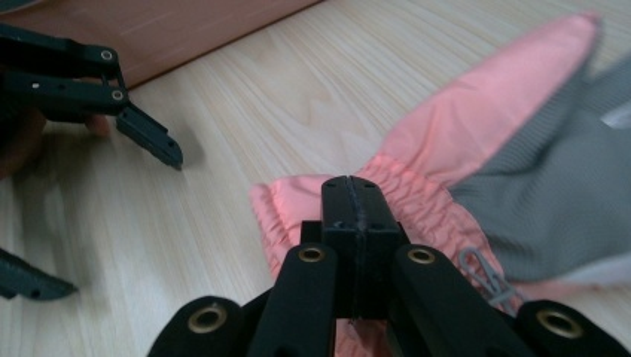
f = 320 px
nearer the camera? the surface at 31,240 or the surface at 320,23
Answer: the surface at 31,240
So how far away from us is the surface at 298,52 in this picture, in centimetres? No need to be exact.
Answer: 24 cm
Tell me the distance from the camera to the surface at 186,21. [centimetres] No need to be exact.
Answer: 22 cm
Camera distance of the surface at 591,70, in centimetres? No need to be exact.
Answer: 19 cm
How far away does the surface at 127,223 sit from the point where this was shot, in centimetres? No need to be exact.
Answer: 18 cm
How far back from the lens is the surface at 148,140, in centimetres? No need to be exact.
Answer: 18 cm
